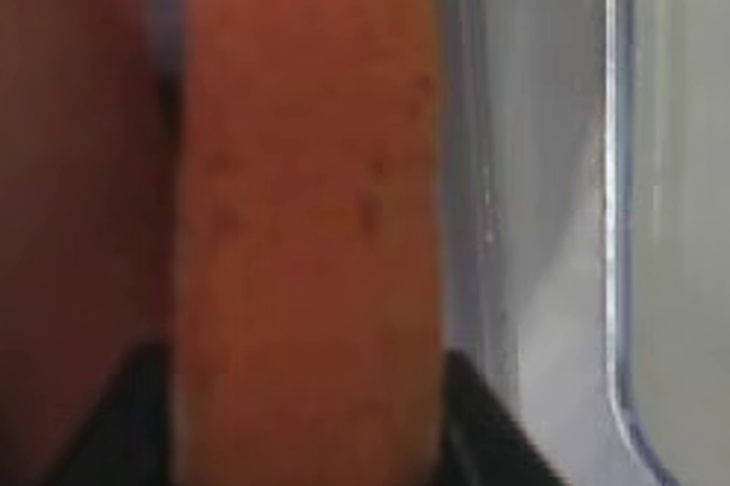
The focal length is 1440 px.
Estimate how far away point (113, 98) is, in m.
0.15
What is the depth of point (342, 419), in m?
0.09
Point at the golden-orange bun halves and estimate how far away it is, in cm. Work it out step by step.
Position in the image: (304, 319)
Opposite edges: (169, 338), (440, 338)
Apparent size = 440 - 169 = 271 px
Actual size ~ 1.7 cm
Depth = focal length * actual size / apparent size = 1440 * 1.7 / 271 = 9.0 cm
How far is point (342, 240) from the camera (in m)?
0.09
